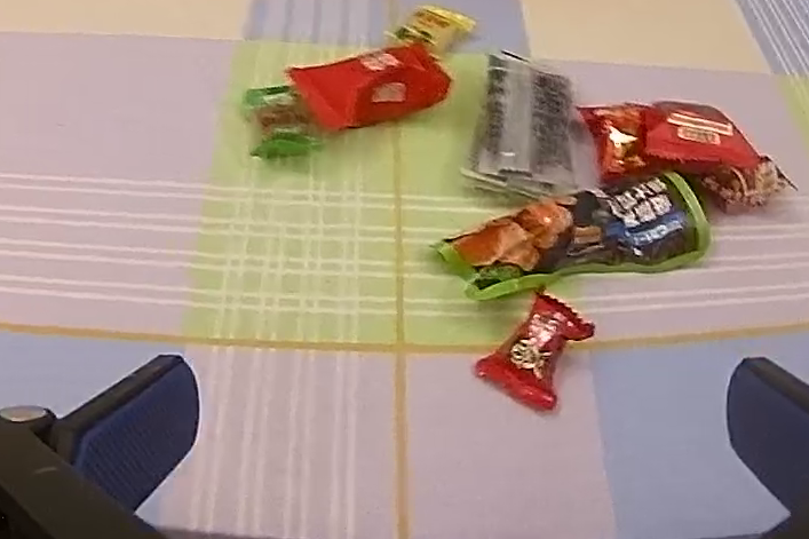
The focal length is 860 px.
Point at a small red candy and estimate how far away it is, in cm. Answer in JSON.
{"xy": [536, 353], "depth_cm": 29.2}
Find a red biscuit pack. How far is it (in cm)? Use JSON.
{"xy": [688, 135], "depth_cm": 36.2}
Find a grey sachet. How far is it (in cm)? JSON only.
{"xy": [524, 124], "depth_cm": 36.9}
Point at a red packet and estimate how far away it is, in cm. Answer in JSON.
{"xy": [373, 89], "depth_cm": 36.9}
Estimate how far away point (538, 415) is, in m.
0.291
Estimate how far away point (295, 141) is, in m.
0.355
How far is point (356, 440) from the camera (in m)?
0.274
